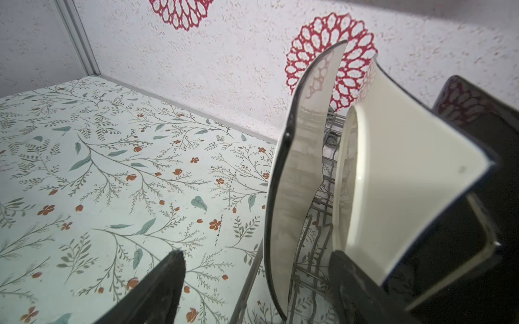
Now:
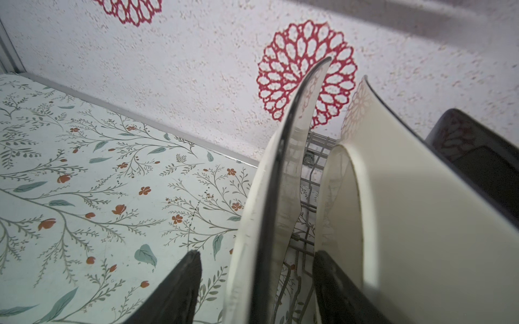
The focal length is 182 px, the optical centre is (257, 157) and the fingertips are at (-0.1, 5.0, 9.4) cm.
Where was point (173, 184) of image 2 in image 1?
[215, 157]
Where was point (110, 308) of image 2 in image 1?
[178, 232]
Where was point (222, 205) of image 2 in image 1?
[254, 174]
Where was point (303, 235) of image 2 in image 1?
[324, 201]
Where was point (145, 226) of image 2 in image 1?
[197, 184]
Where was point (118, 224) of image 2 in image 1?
[178, 181]
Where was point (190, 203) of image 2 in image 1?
[229, 171]
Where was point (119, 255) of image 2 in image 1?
[180, 201]
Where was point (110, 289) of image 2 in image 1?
[176, 221]
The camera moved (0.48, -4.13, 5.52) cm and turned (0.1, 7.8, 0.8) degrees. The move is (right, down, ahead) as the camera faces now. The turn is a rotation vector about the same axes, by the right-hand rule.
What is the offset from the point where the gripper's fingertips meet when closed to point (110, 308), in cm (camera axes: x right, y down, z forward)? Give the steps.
Match in image 1: (178, 232)
Lens distortion: small
Corrected for the turn = (178, 232) rotated by (-0.1, -7.8, -0.8) degrees = (148, 239)
Shift in y = 239 - 308 = -69 px
Pixels from centre = 239 - 157 = 82 px
Depth = (focal length * move down - pixels from centre * move ahead) / shift = (182 * (-4.13) - 82 * 5.52) / (-69) = (-751.66 - 452.64) / (-69) = -1204.3 / (-69) = 17.5 cm
Right of the camera ~ -14.2 cm
Down from the camera ~ 13.7 cm
From the fingertips = (right, down, depth) - fingertips = (-14.2, 13.7, 17.5) - (-0.1, 5.0, 9.4) = (-14.1, 8.7, 8.1) cm
Between the fingers? no
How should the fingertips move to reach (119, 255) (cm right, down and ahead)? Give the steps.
Match in image 1: (180, 201)
Lens distortion: small
Corrected for the turn = (180, 201) rotated by (-0.1, -7.8, -0.8) degrees = (149, 206)
Shift in y = 206 - 255 = -49 px
Pixels from centre = 206 - 157 = 49 px
Depth = (focal length * move down - pixels from centre * move ahead) / shift = (182 * (-4.13) - 49 * 5.52) / (-49) = (-751.66 - 270.48) / (-49) = -1022.14 / (-49) = 20.9 cm
Right of the camera ~ -15.9 cm
Down from the camera ~ 10.7 cm
From the fingertips = (right, down, depth) - fingertips = (-15.9, 10.7, 20.9) - (-0.1, 5.0, 9.4) = (-15.8, 5.7, 11.5) cm
Between the fingers? no
